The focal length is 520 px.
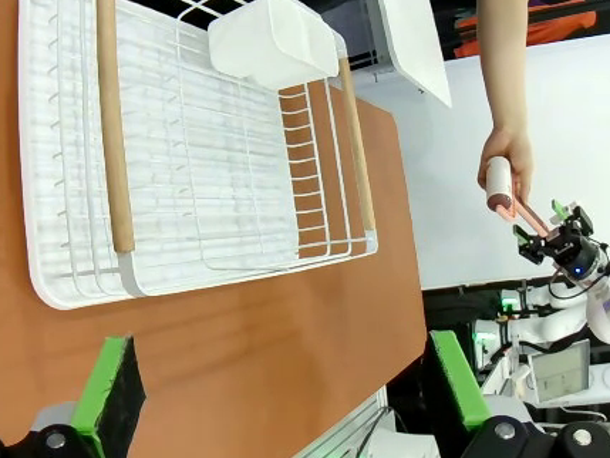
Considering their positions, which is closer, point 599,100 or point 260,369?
point 260,369

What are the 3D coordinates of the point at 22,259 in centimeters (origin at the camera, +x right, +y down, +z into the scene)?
(-23.3, 2.8, 38.2)

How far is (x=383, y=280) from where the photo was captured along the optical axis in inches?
41.36

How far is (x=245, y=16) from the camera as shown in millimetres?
544

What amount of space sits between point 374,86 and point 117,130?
6.158 ft

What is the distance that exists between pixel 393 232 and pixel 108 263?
78.0 cm

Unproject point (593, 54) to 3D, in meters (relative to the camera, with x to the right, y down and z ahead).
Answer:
(1.124, -0.653, 1.697)

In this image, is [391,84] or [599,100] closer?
[599,100]

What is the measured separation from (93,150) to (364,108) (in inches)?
29.78

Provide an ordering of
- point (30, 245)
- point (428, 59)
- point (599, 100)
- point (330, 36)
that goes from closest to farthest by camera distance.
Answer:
point (30, 245), point (330, 36), point (428, 59), point (599, 100)

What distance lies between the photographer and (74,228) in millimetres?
434

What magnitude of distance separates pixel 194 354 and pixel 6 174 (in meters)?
0.280

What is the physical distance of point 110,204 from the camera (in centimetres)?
31.8

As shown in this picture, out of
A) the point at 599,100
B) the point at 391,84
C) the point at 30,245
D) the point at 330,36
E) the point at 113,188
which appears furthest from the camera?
the point at 391,84

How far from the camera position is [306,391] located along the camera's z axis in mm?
734

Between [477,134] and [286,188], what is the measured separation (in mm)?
1379

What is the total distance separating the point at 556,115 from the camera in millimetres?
1776

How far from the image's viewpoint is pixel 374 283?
1.009 m

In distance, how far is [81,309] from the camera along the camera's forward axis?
0.429m

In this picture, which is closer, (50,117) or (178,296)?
(50,117)

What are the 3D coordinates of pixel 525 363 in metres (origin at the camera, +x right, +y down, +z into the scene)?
(1.157, 0.709, 2.481)

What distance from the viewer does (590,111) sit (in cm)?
171.5

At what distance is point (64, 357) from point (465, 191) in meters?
1.766
